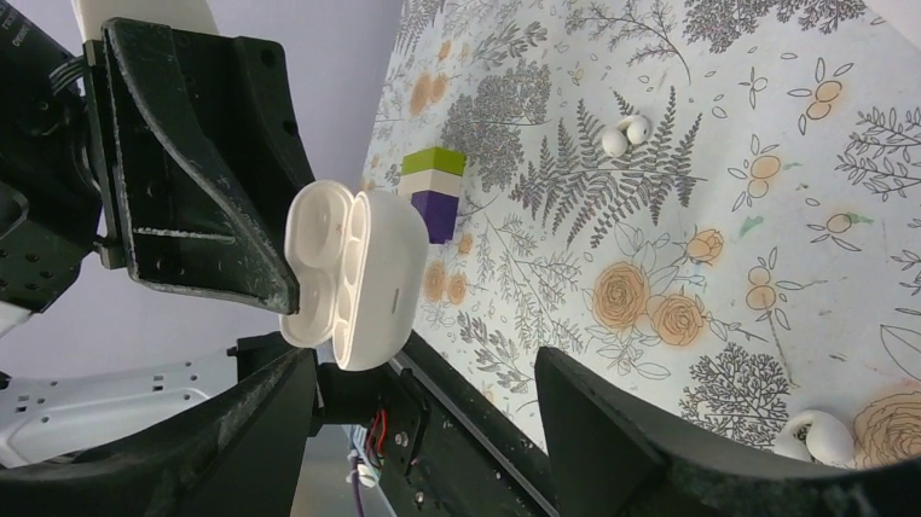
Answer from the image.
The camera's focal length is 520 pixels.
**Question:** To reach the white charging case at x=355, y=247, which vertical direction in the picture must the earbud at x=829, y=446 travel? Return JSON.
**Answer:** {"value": "up"}

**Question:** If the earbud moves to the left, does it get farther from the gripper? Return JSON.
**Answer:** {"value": false}

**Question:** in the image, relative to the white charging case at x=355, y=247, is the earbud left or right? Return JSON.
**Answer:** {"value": "right"}

